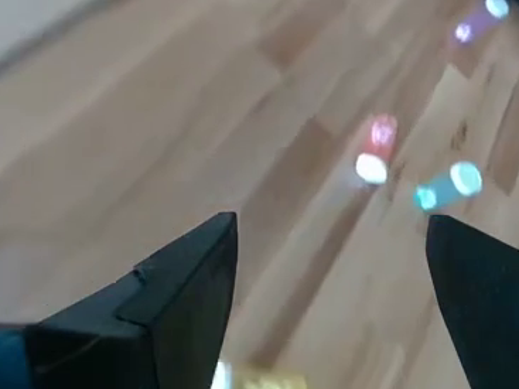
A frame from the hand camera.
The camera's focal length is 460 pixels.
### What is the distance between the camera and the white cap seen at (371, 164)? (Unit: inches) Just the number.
16.4

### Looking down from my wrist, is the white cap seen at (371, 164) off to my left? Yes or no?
No.

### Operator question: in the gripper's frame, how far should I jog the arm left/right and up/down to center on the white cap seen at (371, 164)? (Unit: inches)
2.1 right, 3.7 down

